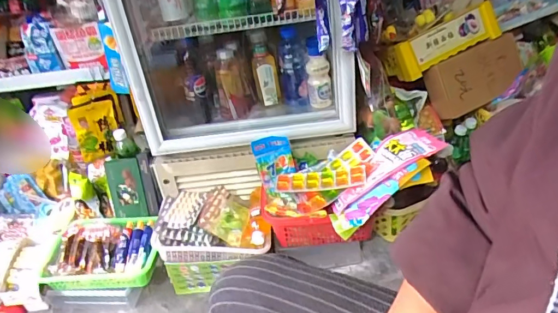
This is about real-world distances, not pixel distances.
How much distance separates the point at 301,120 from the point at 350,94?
0.134 m

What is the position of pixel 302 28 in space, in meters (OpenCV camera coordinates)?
(0.058, -0.310, 1.050)

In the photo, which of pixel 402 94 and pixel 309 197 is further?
pixel 402 94

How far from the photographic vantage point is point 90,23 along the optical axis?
3.532 ft

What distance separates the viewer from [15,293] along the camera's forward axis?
95.6 cm

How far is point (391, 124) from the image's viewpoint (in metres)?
0.999

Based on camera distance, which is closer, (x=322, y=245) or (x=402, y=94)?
(x=322, y=245)

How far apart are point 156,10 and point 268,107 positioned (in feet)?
1.182

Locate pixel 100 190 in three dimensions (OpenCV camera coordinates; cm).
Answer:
(-47.5, 8.9, 115.3)

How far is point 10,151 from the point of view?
1.234 m

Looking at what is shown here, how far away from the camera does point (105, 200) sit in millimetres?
1124

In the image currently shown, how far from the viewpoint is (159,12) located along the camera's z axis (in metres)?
0.991

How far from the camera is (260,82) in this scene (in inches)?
44.12

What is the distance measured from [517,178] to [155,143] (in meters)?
0.918

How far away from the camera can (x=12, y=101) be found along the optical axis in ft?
3.867

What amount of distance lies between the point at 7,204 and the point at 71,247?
0.304 meters

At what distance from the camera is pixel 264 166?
3.375 ft

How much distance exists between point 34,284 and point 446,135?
3.475 ft

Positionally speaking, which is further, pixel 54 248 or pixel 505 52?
pixel 505 52

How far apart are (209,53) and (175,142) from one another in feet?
0.753

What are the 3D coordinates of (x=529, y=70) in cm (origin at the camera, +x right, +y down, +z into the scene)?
(63.2, -21.9, 109.3)
